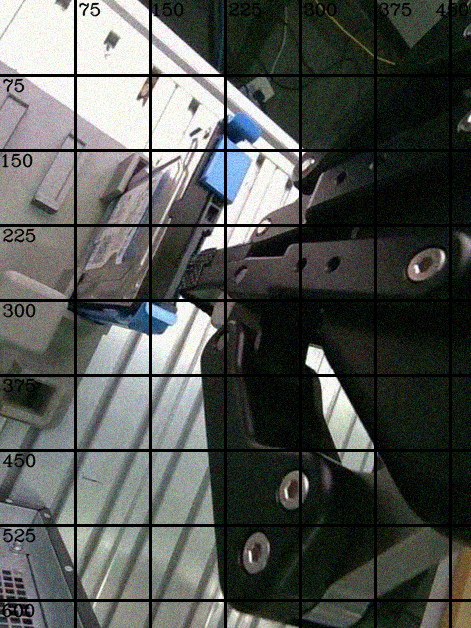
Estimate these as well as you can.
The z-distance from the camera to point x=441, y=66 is 8.4 cm.
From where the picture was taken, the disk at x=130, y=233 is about 24.1 cm away.
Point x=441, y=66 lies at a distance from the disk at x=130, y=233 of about 18.5 cm.
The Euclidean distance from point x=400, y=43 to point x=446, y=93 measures 202.6 cm.
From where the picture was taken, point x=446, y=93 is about 9.0 cm away.
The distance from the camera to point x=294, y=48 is 145.1 cm.
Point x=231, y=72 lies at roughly 130.5 cm from the camera.
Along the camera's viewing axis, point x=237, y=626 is 42.8 cm out.
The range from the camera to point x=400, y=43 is 172.5 cm.
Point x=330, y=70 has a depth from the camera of 154.4 cm.
